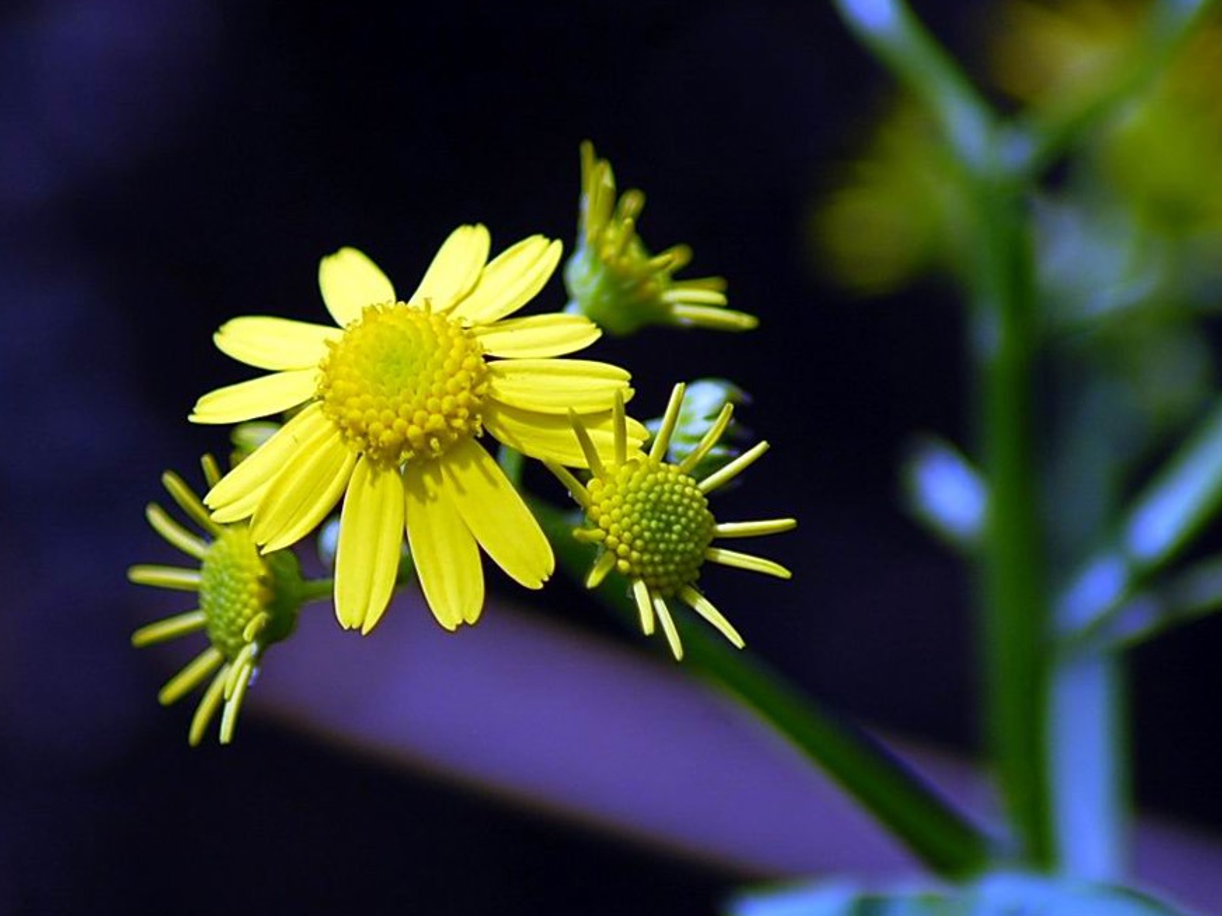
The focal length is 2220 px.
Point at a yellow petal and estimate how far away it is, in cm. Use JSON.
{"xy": [369, 544], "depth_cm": 11.2}
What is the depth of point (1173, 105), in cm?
19.6
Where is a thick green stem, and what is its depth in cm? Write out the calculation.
Pixel: (1010, 515)
Edges: (992, 176), (1029, 860)
Size in pixels = sqrt((1029 - 992)**2 + (860 - 176)**2) = 685 px
Real size ~ 4.7 cm
Depth = focal length * real size / size in pixels = 2220 * 4.7 / 685 = 15.2 cm
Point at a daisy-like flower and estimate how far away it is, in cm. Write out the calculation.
Pixel: (411, 420)
Edges: (263, 549), (557, 267)
Size in pixels = sqrt((557 - 263)**2 + (549 - 267)**2) = 407 px
Real size ~ 2.0 cm
Depth = focal length * real size / size in pixels = 2220 * 2.0 / 407 = 10.9 cm
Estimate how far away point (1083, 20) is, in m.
0.21
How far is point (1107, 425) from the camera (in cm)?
20.7
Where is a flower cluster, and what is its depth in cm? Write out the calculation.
Pixel: (434, 460)
Edges: (131, 575), (755, 321)
Size in pixels = sqrt((755 - 131)**2 + (575 - 321)**2) = 674 px
Real size ~ 3.4 cm
Depth = focal length * real size / size in pixels = 2220 * 3.4 / 674 = 11.2 cm
